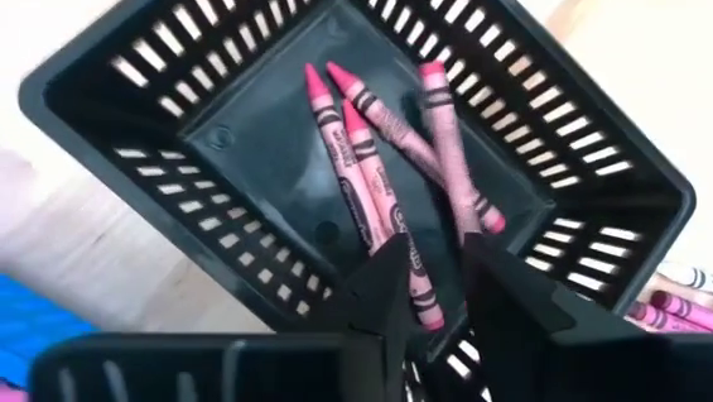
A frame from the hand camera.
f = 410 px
To drag the black basket near (x=167, y=97) toward the centre of the photo, which way should it be pulled, right or left?
Answer:
Right
Put a dot at the midpoint of the pink crayon near (x=360, y=137) and the thin crayon near (x=665, y=301): is the thin crayon near (x=665, y=301) to the dot's right or left?
Answer:
Right
Suppose the black basket near (x=167, y=97) gets bumped rightward in the photo. Does that move it toward the centre?
Answer:
Yes
When the pink crayon near (x=360, y=137) is pulled away from the thin crayon near (x=665, y=301), which side of the pink crayon near (x=360, y=137) goes last, left or right?
Answer:
Right
If the picture loses rows of pixels from its top, does the thin crayon near (x=665, y=301) outlast the pink crayon near (x=360, y=137)?
Answer:
Yes
